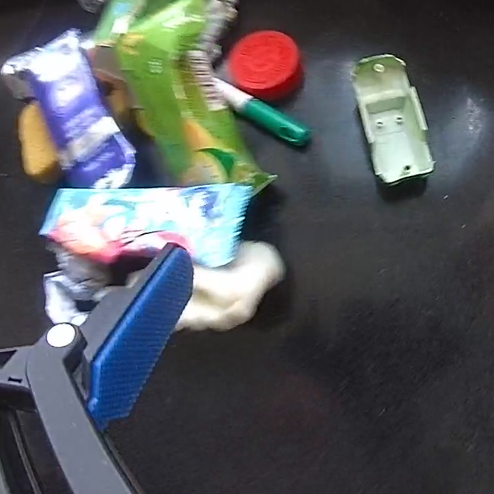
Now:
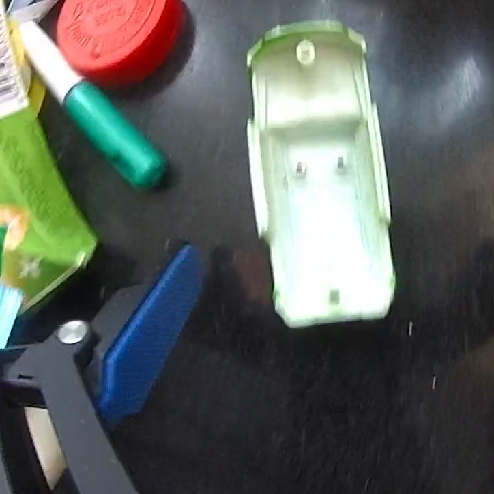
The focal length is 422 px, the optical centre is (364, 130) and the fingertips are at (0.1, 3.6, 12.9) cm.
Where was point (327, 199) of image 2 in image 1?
[393, 132]
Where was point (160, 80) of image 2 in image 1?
[291, 98]
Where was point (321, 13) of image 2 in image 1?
[382, 53]
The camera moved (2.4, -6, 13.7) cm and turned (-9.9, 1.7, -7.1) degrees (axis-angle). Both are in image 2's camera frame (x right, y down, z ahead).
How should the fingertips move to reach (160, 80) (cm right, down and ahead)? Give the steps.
Match in image 1: (291, 98)
Lens distortion: too large to triangulate
Estimated depth ≈ 13.5 cm
Right of the camera ≈ -7.2 cm
Down from the camera ≈ -1.7 cm
From the fingertips = (right, down, depth) − fingertips = (-7.2, -1.7, 13.5) − (0.1, 3.6, 12.9) = (-7.3, -5.3, 0.6) cm
Would closing now pinch that exact spot? no
